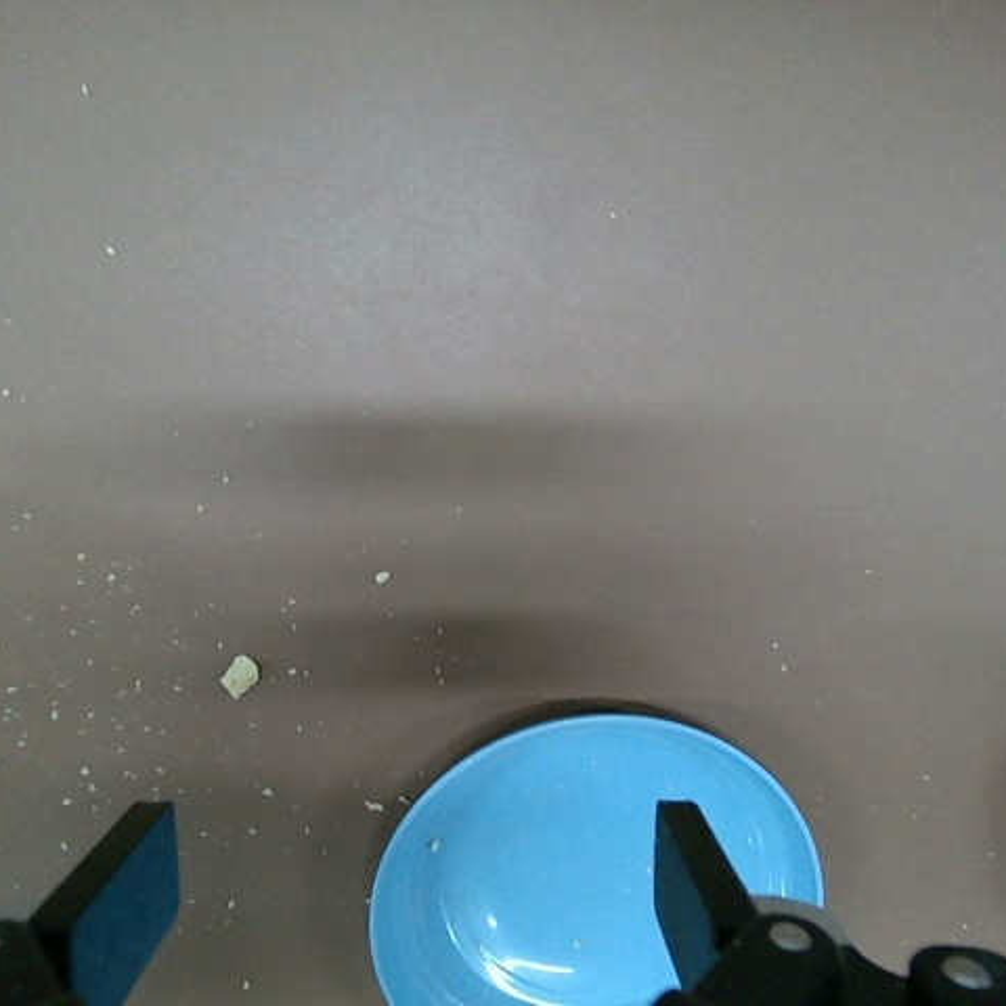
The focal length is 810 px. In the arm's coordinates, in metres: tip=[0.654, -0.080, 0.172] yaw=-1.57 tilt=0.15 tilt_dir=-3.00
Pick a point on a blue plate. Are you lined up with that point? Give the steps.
Blue plate: pixel (512, 895)
Going straight down, the gripper lands at: (435, 560)
Gap right in the picture ≈ 0.030 m
Gap up in the picture ≈ -0.158 m
Picture right, in the arm's axes = (cos(yaw), sin(yaw)) = (cos(-1.57), sin(-1.57)) = (0.001, -1.000)
Picture up, in the arm's axes = (-sin(yaw), cos(yaw)) = (1.000, 0.001)
Move = gap right × picture right + gap up × picture up = 0.030 × (0.001, -1.000) + (-0.158) × (1.000, 0.001) = (-0.158, -0.030) m
Target = tip + move = (0.654, -0.080) + (-0.158, -0.030) = (0.496, -0.110) m
Length of the move = √((-0.158)² + (-0.030)²) = 0.161 m
Lined up (within 0.02 m)? 0.161 ≥ 0.02, so no
